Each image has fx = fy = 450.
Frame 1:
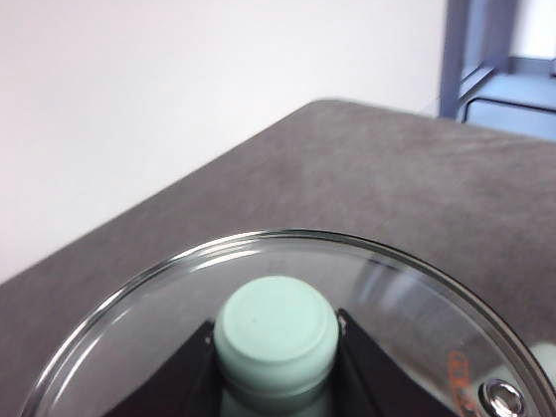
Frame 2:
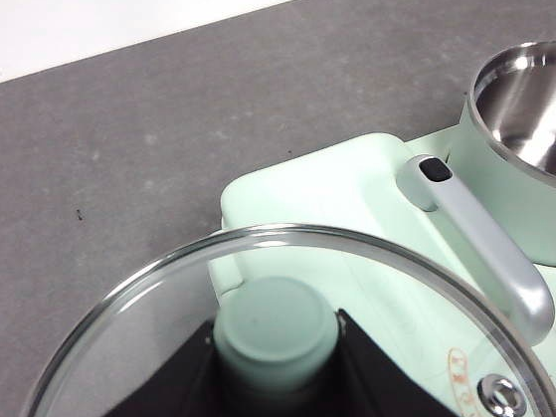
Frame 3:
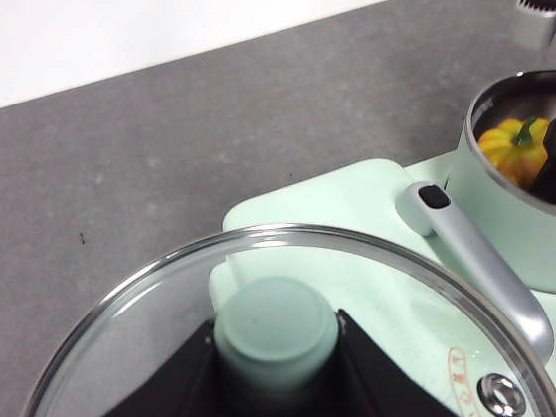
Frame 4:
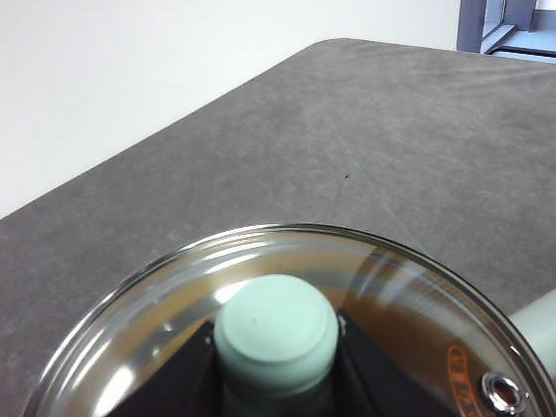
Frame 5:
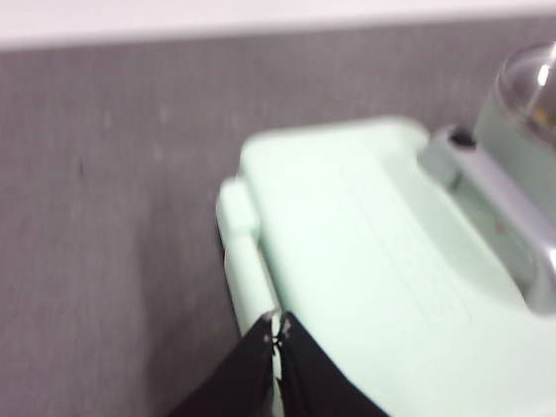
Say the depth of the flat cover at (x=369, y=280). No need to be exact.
0.27 meters, roughly.
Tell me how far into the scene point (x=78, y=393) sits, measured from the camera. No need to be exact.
Maybe 0.30 meters.
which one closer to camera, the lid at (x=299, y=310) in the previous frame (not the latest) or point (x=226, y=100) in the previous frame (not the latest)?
The lid at (x=299, y=310) in the previous frame (not the latest), I think.
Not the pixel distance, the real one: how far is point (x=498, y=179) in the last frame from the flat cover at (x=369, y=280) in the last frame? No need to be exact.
Estimated: 0.11 meters.
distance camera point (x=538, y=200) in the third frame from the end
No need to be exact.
0.29 meters, roughly.
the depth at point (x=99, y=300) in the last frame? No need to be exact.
0.35 meters or so.
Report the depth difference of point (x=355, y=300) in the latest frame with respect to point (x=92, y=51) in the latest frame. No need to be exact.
Estimated -0.36 meters.
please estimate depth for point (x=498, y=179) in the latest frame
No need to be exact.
About 0.29 meters from the camera.
